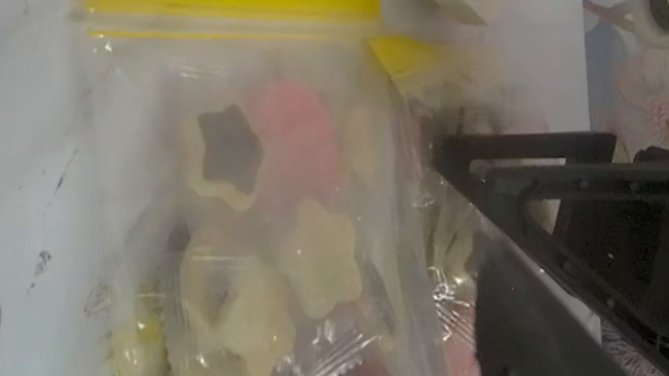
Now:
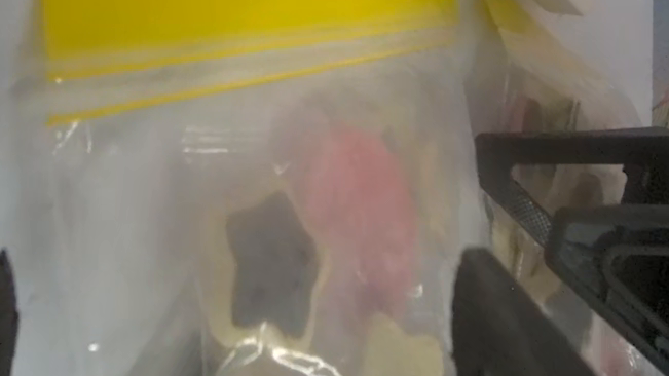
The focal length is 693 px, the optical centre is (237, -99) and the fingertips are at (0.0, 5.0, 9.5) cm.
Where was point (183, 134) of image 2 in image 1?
[172, 61]
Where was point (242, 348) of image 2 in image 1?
[210, 198]
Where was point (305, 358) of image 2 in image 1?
[253, 210]
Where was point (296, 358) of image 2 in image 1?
[247, 209]
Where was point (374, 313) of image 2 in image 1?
[304, 195]
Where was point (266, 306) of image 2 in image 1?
[226, 173]
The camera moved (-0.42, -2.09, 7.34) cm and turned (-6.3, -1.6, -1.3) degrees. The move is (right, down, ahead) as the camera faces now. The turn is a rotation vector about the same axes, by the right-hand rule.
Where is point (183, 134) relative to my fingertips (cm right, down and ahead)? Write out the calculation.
Same point in image 1: (172, 61)
Lens distortion: small
Corrected for the turn = (172, 61) rotated by (6.3, 1.6, 1.3) degrees = (190, -19)
Disparity in y = -19 − 134 = -153 px
Pixels from centre = -19 − (-99) = 80 px
Depth = (focal length × move down − pixels from centre × move ahead) ÷ disparity = (693 × (-2.09) − 80 × 7.34) ÷ (-153) = (-1448.37 − 587.2) ÷ (-153) = -2035.57 ÷ (-153) = 13.3 cm
Right of the camera ≈ -1.0 cm
Down from the camera ≈ 4.2 cm
From the fingertips = (right, down, depth) − fingertips = (-1.0, 4.2, 13.3) − (0.0, 5.0, 9.5) = (-1.0, -0.8, 3.8) cm
Between the fingers? no
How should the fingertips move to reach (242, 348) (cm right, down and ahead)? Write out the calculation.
Same point in image 1: (210, 198)
Lens distortion: small
Corrected for the turn = (210, 198) rotated by (6.3, 1.6, 1.3) degrees = (224, 111)
Disparity in y = 111 − 348 = -237 px
Pixels from centre = 111 − (-99) = 210 px
Depth = (focal length × move down − pixels from centre × move ahead) ÷ disparity = (693 × (-2.09) − 210 × 7.34) ÷ (-237) = (-1448.37 − 1541.4) ÷ (-237) = -2989.77 ÷ (-237) = 12.6 cm
Right of the camera ≈ 0.1 cm
Down from the camera ≈ 7.6 cm
From the fingertips = (right, down, depth) − fingertips = (0.1, 7.6, 12.6) − (0.0, 5.0, 9.5) = (0.1, 2.6, 3.1) cm
Between the fingers? no
